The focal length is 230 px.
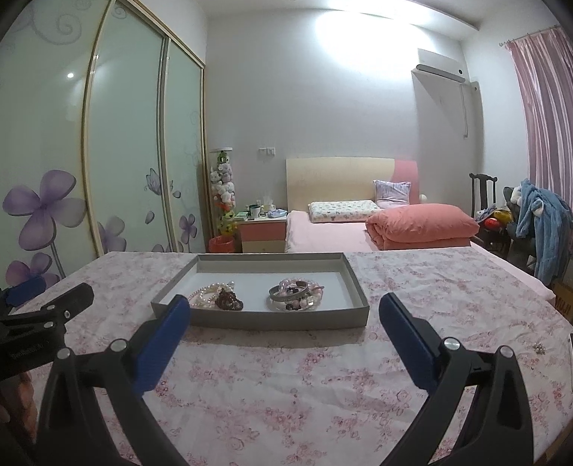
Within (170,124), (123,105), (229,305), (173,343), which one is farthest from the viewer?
(170,124)

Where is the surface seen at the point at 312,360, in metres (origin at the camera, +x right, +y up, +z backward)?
(0.031, -0.152, -0.244)

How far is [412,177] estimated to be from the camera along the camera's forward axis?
225.3cm

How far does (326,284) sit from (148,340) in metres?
0.378

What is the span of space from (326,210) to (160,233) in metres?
1.417

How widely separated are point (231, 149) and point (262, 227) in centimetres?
88.6

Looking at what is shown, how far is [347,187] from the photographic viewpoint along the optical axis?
2.323 metres

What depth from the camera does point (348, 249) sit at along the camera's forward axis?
1416 mm

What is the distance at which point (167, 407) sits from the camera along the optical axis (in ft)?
0.537

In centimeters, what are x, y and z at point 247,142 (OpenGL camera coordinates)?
(-42.0, 97.3, -231.4)

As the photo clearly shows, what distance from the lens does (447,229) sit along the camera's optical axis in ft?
3.800

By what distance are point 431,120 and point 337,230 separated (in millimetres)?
1944

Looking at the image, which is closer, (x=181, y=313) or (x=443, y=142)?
(x=181, y=313)

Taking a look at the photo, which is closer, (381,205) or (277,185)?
(381,205)

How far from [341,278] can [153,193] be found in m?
1.531

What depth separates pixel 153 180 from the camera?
1.456 meters

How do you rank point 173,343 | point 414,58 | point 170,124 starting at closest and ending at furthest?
point 173,343
point 170,124
point 414,58

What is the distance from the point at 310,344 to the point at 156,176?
167.7cm

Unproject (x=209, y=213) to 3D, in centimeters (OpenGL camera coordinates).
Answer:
(-85.1, 21.9, -245.8)

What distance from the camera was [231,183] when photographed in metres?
2.284

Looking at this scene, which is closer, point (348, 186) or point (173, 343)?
point (173, 343)

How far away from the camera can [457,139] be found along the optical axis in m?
2.163

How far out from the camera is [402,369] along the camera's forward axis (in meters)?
0.207
